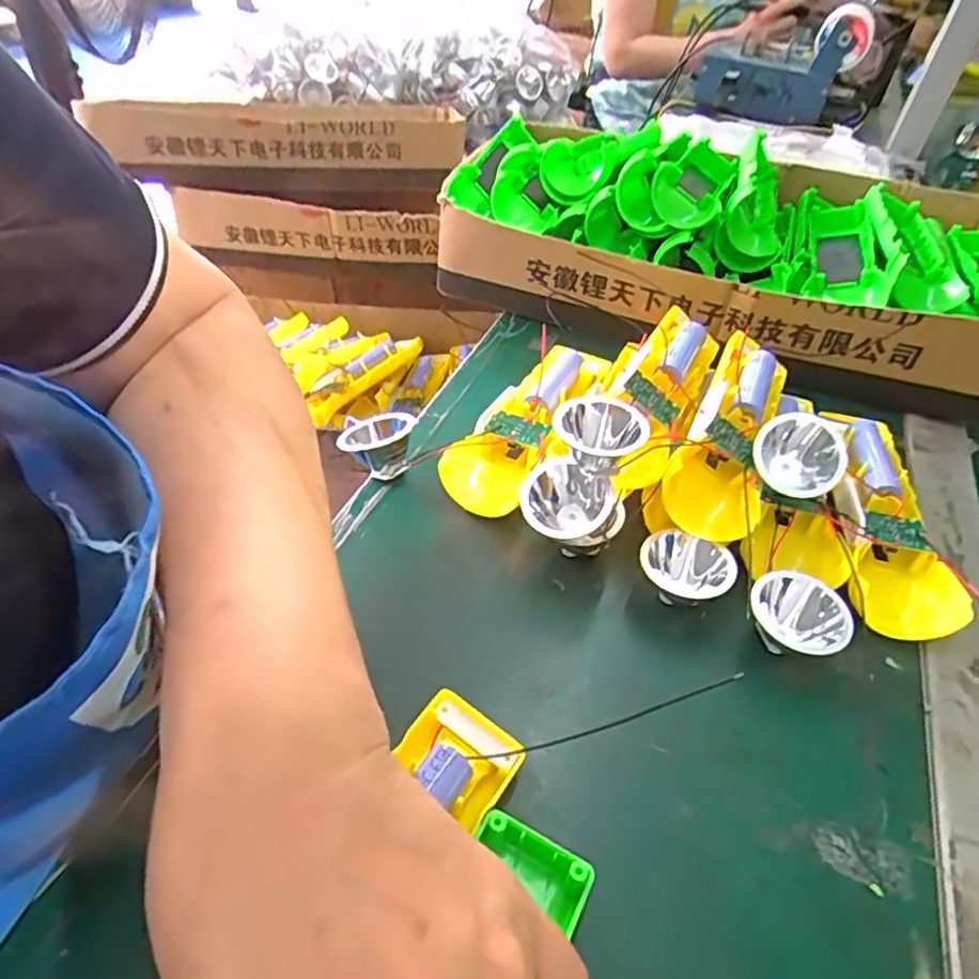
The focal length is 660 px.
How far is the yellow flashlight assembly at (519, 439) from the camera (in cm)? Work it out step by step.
Edges: (572, 348), (464, 511)
Real span ≈ 12.0 cm
Span in the image = √((572 − 464)² + (511 − 348)²) = 196 px
Depth = focal length × real span / span in the image = 660 × 12.0 / 196 = 40.4 cm
